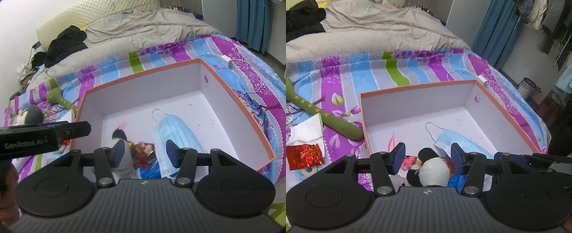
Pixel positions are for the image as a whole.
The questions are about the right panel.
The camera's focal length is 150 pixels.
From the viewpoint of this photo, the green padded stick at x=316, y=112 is 319mm away.
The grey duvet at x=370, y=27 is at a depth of 668mm.
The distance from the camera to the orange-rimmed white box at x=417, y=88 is 350mm.
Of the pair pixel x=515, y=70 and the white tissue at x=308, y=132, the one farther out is pixel x=515, y=70.
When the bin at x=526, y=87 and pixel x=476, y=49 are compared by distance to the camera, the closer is the bin at x=526, y=87.
